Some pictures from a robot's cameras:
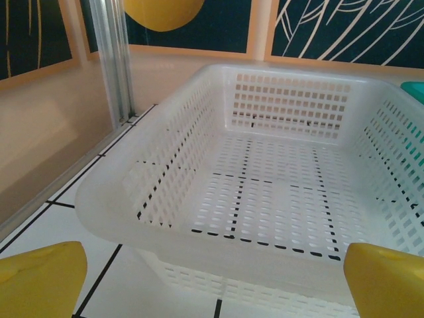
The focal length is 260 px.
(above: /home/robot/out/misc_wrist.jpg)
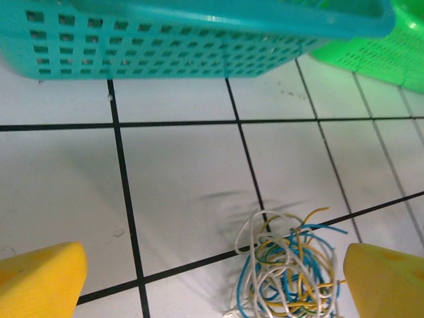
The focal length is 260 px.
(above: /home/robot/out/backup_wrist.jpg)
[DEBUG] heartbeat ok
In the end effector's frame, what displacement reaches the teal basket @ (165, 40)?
The move that takes the tool tip to the teal basket @ (165, 40), in its own frame, is 2.5 cm to the left, 6.8 cm up and 8.1 cm forward.
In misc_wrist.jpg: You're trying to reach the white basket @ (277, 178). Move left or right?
To grasp the white basket @ (277, 178), the jaws have to slide right.
